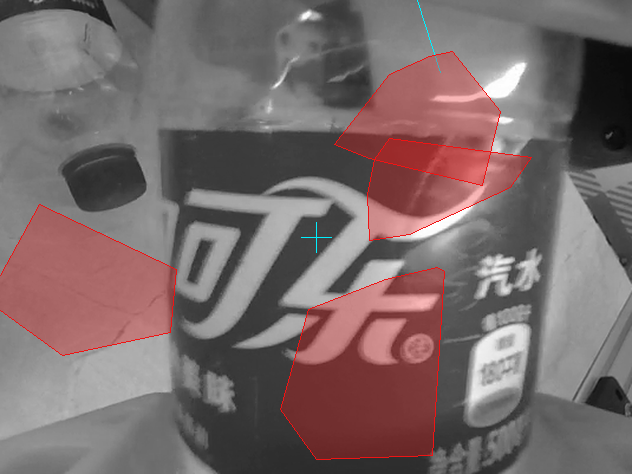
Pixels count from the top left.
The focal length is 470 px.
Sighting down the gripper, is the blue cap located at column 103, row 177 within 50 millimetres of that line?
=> no
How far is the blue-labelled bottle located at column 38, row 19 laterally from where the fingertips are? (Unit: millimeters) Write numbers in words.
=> one hundred eighteen millimetres to the left
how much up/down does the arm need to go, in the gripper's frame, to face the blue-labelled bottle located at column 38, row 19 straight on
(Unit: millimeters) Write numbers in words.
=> seventy-two millimetres up
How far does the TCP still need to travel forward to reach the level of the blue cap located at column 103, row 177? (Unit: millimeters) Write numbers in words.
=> one hundred sixteen millimetres
